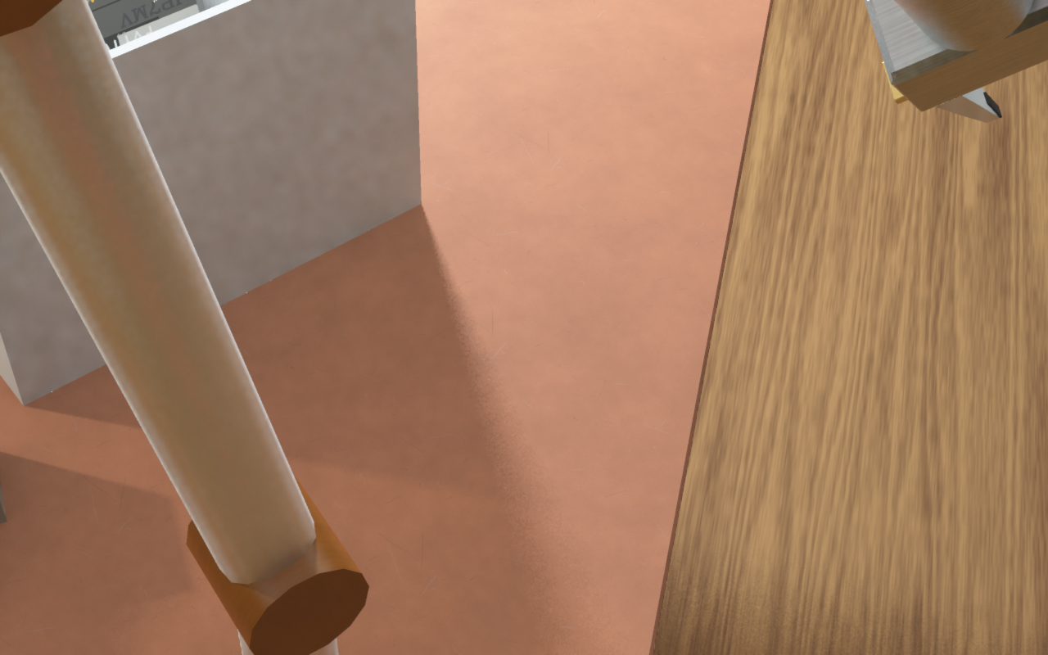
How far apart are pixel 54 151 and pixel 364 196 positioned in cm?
61.6

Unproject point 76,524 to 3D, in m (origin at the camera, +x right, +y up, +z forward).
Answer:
(-0.258, -0.113, 0.937)

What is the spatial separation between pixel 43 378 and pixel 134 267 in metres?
0.51

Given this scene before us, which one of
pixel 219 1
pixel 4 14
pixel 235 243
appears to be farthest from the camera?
pixel 219 1

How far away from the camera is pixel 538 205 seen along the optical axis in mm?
1127

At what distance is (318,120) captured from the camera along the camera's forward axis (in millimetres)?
1009

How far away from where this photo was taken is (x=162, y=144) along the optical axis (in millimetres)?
938

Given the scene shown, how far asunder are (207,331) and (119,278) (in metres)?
0.05

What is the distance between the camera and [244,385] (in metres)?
0.59

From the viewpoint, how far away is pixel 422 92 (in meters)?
1.21

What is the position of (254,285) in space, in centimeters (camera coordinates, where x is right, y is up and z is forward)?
(-17.6, 2.8, 106.5)

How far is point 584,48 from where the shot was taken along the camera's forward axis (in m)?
1.25

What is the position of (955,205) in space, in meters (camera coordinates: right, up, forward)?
(0.582, 0.165, 2.196)

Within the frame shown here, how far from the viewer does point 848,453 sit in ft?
6.25

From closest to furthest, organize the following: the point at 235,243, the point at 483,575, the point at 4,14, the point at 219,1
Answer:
the point at 4,14, the point at 483,575, the point at 235,243, the point at 219,1

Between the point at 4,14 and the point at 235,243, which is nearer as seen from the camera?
the point at 4,14

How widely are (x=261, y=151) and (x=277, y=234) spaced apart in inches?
2.88

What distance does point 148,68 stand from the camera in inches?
35.31

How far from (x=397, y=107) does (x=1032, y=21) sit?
0.47 metres

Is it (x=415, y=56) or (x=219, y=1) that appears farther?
(x=219, y=1)

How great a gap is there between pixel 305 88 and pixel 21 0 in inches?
22.46

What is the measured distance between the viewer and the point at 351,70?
1.00 meters

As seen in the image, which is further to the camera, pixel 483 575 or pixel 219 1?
pixel 219 1
